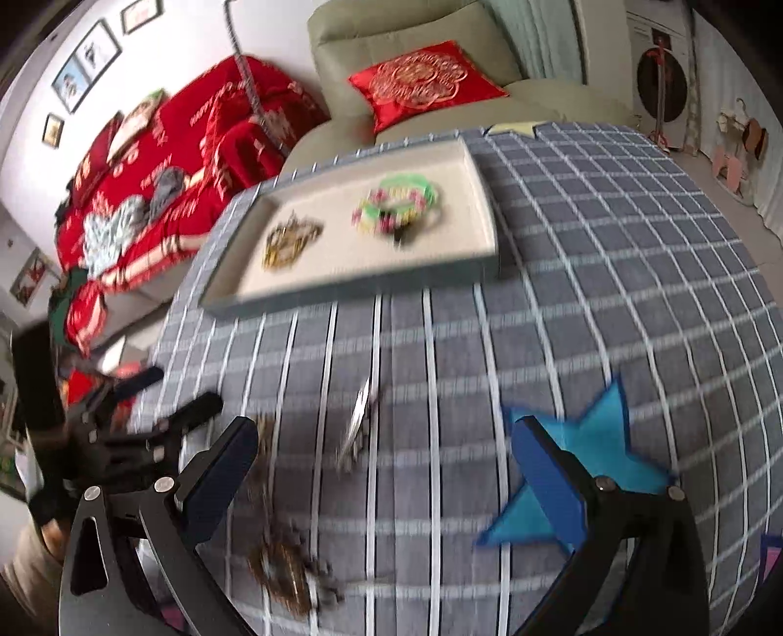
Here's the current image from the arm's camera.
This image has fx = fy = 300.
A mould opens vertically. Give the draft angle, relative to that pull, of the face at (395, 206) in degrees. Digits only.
86

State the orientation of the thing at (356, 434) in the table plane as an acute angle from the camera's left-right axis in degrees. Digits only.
71

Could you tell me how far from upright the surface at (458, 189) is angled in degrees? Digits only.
89

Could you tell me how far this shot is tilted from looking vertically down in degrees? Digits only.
38

